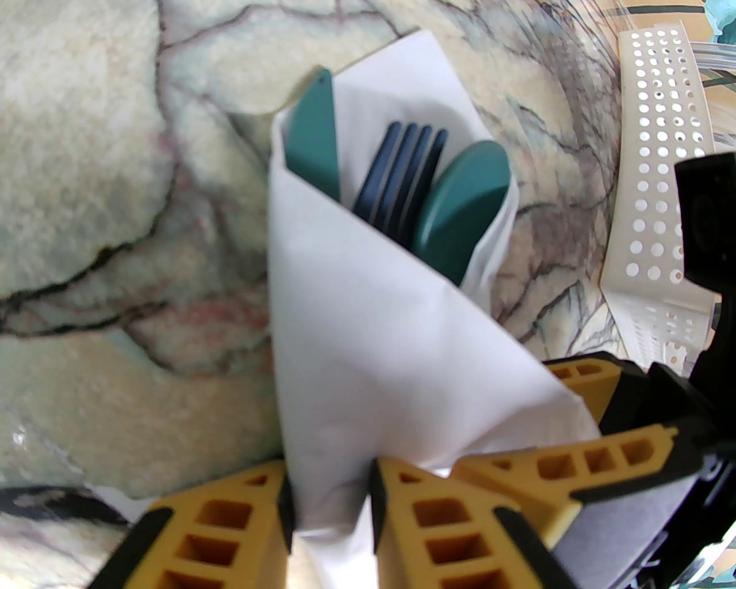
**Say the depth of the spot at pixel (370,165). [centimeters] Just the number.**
9

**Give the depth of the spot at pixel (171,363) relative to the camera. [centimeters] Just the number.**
7

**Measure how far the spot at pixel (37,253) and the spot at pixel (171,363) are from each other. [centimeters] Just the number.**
4

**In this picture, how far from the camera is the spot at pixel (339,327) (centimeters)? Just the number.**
8

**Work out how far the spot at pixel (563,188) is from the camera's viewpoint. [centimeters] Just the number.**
15

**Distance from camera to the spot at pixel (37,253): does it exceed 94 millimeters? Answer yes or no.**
No

